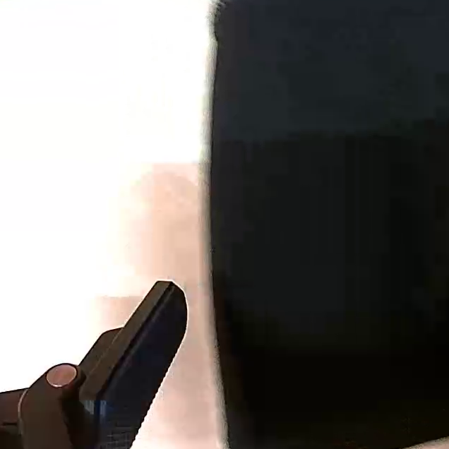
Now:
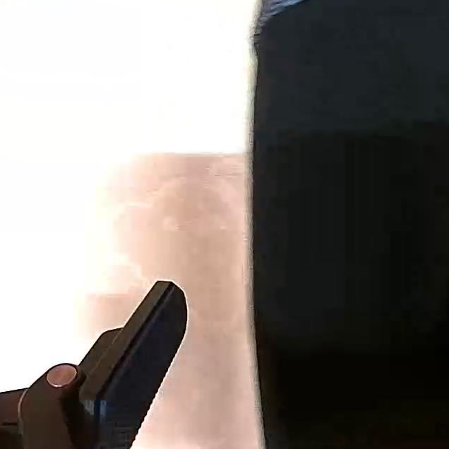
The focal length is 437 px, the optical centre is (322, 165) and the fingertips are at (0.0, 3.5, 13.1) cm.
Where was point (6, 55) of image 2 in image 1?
out of view
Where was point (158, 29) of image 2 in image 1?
[128, 24]
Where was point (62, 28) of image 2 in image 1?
[40, 27]
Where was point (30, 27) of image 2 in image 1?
[10, 28]
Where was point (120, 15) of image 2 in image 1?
[96, 14]
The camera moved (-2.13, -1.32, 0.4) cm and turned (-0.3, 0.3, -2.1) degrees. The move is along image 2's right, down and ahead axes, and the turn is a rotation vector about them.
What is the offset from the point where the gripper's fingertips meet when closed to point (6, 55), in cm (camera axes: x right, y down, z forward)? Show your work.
Same point in image 1: out of view, so can't triangulate
Depth ≈ 20.9 cm
Right of the camera ≈ -19.3 cm
Down from the camera ≈ -6.8 cm
From the fingertips = (right, down, depth) − fingertips = (-19.3, -6.8, 20.9) − (0.0, 3.5, 13.1) = (-19.3, -10.3, 7.8) cm
Between the fingers? no
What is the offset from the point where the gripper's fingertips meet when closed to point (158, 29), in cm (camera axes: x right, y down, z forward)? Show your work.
Same point in image 1: (128, 24)
Lens distortion: too large to triangulate
Depth ≈ 22.4 cm
Right of the camera ≈ -9.2 cm
Down from the camera ≈ -7.7 cm
From the fingertips = (right, down, depth) − fingertips = (-9.2, -7.7, 22.4) − (0.0, 3.5, 13.1) = (-9.2, -11.2, 9.3) cm
Between the fingers? no
